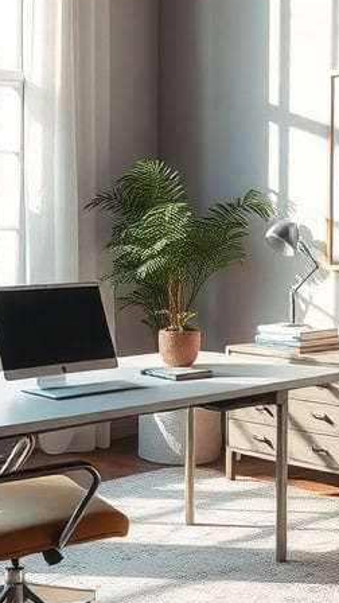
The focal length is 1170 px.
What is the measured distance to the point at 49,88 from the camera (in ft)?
18.9

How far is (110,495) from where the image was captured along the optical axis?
16.7 feet

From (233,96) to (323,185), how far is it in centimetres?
78

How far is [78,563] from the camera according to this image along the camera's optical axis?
419 centimetres

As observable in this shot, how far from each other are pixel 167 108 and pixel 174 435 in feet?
6.11

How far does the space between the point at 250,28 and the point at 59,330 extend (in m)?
2.89

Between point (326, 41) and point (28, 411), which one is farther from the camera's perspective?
point (326, 41)

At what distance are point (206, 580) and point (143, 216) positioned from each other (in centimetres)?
238

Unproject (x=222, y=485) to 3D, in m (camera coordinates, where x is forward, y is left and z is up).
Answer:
(5.38, -0.24, -0.84)

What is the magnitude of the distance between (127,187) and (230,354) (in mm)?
1311

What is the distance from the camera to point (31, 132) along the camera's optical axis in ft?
19.0

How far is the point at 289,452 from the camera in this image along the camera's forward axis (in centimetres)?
520

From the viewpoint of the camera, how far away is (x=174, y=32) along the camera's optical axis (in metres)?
6.38

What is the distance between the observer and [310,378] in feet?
13.2

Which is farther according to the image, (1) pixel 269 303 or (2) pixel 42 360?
(1) pixel 269 303

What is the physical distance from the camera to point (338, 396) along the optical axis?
16.2 feet

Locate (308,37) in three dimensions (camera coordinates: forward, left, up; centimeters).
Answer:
(570, -68, 129)

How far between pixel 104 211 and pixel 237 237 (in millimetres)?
769

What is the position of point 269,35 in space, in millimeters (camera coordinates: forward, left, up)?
(5887, -504, 1337)

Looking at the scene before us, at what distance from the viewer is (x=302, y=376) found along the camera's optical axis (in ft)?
13.3
